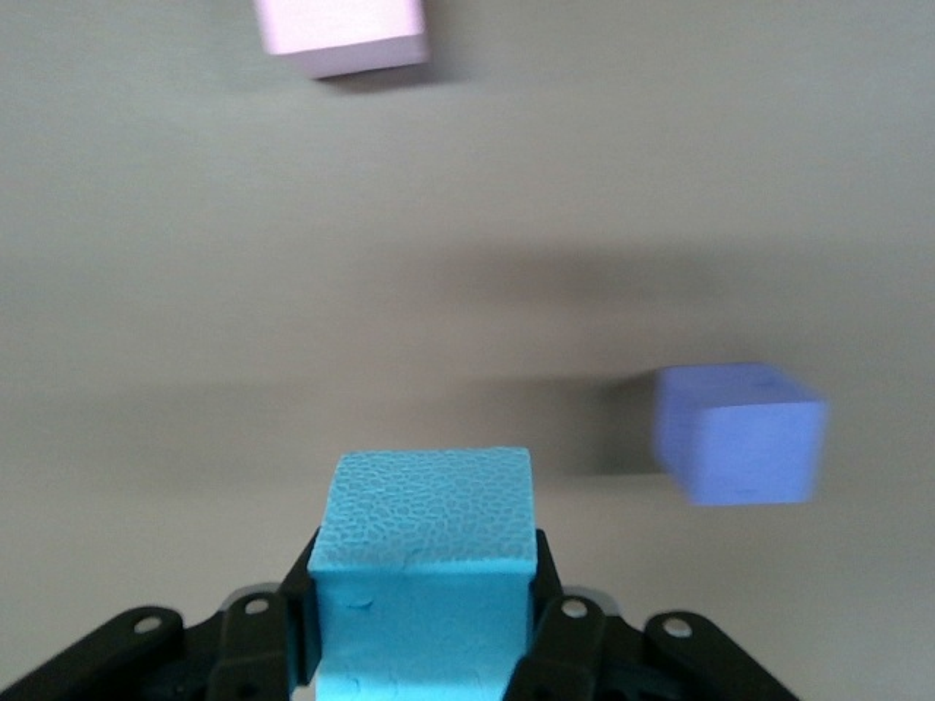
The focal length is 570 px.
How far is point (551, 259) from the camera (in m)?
0.32
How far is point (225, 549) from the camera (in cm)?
38.3
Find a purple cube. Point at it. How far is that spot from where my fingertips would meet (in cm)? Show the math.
Where the fingertips would meet: at (433, 558), depth ≈ 16.4 cm
Purple cube: at (739, 435), depth ≈ 29.3 cm
Forward = object depth − fingertip depth = 29.3 − 16.4 = 12.9 cm
Right of the fingertips ≈ 15.1 cm
Down from the fingertips ≈ -1.6 cm
Straight-line distance = √(forward² + right² + down²) = √(12.9² + 15.1² + (-1.6)²) = 19.9 cm
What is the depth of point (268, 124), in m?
0.30
